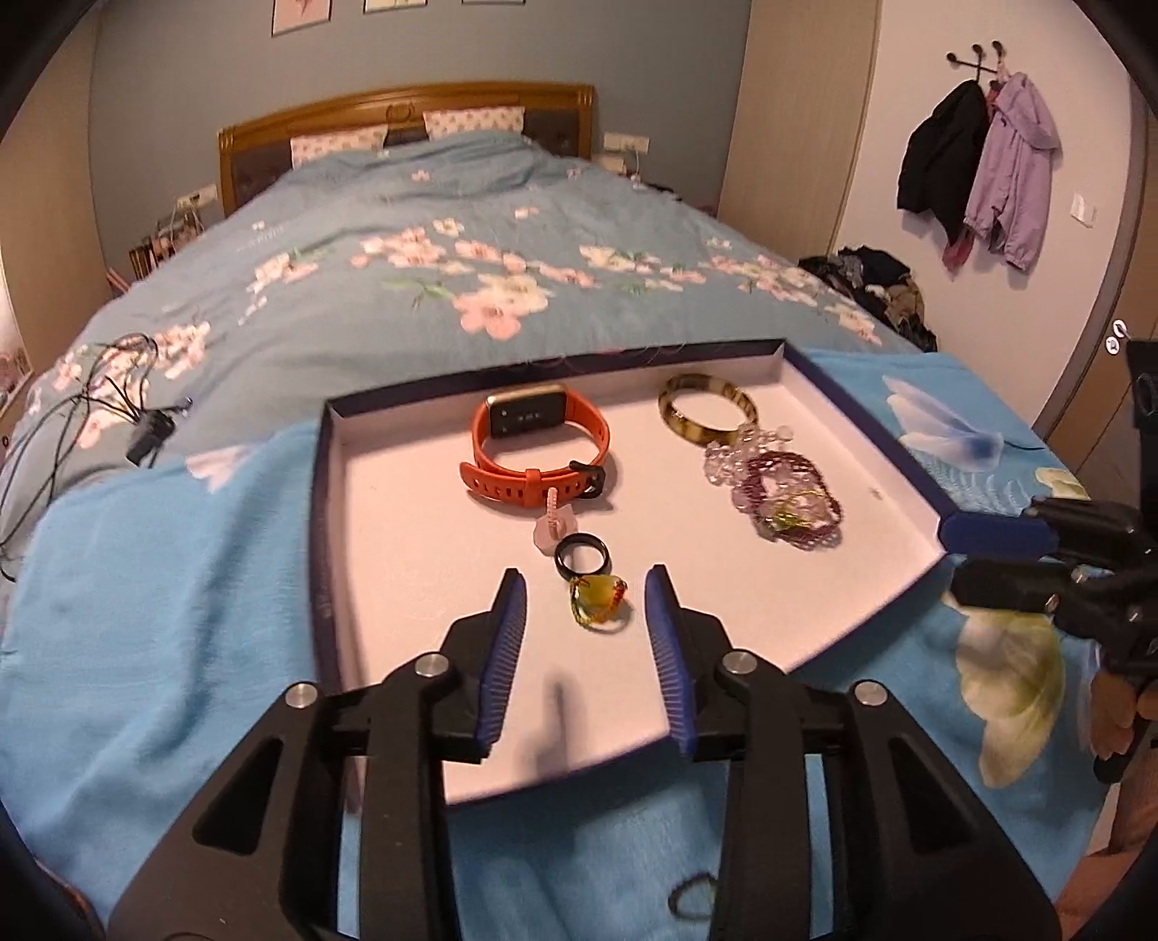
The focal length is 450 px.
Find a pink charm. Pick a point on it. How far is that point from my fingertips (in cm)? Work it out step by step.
Where the fingertips would meet: at (583, 582), depth ≈ 13.1 cm
Pink charm: at (552, 527), depth ≈ 18.1 cm
Ahead = object depth - fingertip depth = 18.1 - 13.1 = 5.0 cm
Right of the fingertips ≈ -1.3 cm
Down from the fingertips ≈ -1.0 cm
Straight-line distance = √(ahead² + right² + down²) = √(5.0² + (-1.3)² + (-1.0)²) = 5.3 cm
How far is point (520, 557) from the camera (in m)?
0.18
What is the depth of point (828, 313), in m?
0.66
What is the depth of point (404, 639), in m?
0.15
